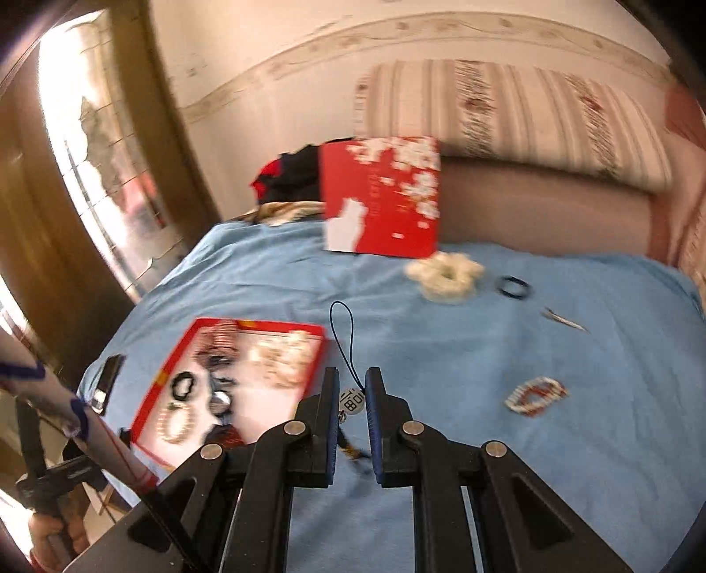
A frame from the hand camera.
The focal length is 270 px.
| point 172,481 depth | 5 cm |
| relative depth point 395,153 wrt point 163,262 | -52 cm |
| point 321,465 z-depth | 7 cm |
